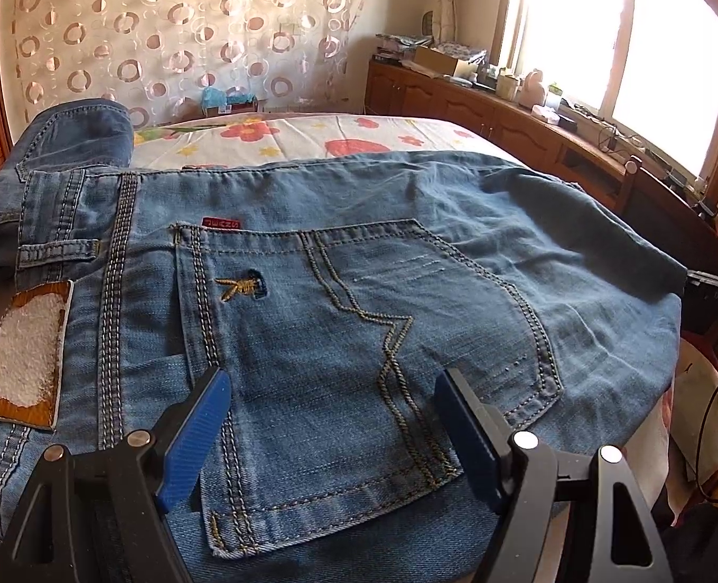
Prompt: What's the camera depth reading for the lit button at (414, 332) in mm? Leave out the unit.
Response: Not visible.

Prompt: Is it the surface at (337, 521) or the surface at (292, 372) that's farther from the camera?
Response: surface at (292, 372)

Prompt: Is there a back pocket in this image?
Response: Yes.

